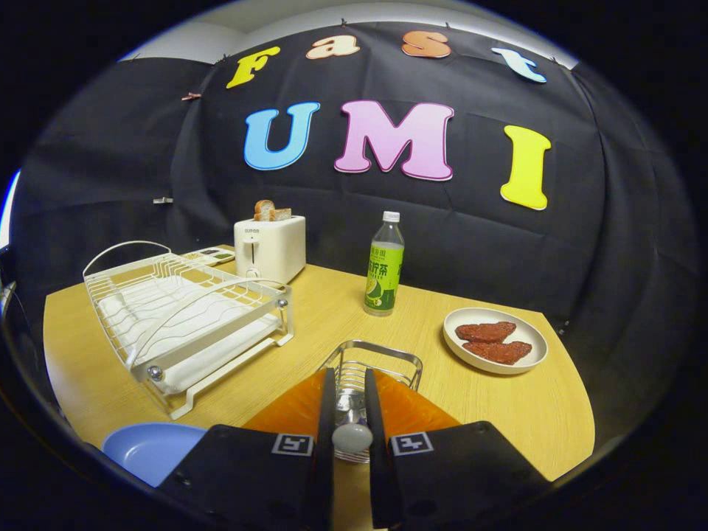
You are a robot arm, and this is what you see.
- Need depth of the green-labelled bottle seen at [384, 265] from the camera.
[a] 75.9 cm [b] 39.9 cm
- [b] 39.9 cm
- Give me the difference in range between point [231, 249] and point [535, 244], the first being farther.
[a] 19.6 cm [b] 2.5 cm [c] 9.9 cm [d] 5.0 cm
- [a] 19.6 cm
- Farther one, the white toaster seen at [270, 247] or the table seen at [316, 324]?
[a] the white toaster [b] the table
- [a] the white toaster
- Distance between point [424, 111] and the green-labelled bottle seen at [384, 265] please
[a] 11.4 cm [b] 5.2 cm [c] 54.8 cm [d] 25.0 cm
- [c] 54.8 cm
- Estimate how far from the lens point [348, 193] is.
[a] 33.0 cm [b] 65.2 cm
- [b] 65.2 cm
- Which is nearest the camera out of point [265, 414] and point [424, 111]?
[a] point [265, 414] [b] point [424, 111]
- [a] point [265, 414]
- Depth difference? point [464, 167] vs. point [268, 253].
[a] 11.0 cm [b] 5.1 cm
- [a] 11.0 cm
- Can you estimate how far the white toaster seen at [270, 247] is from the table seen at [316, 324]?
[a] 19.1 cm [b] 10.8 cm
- [a] 19.1 cm
